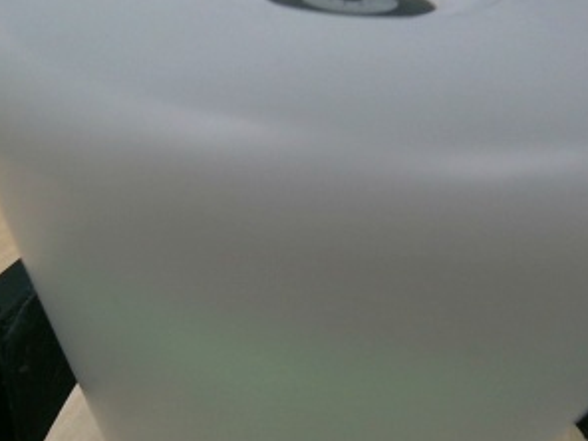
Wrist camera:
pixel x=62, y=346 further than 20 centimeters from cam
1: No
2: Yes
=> 1: No
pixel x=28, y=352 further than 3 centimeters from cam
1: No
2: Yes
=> 2: Yes
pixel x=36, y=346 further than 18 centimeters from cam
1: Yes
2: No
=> 2: No
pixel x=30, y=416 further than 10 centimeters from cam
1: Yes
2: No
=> 2: No
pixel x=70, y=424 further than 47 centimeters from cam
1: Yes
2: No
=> 2: No
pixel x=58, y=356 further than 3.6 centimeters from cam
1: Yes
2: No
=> 1: Yes
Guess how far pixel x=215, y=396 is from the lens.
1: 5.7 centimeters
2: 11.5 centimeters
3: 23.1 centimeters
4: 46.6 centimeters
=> 1: 5.7 centimeters
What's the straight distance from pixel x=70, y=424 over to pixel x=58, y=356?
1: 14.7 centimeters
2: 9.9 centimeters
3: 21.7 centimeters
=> 1: 14.7 centimeters
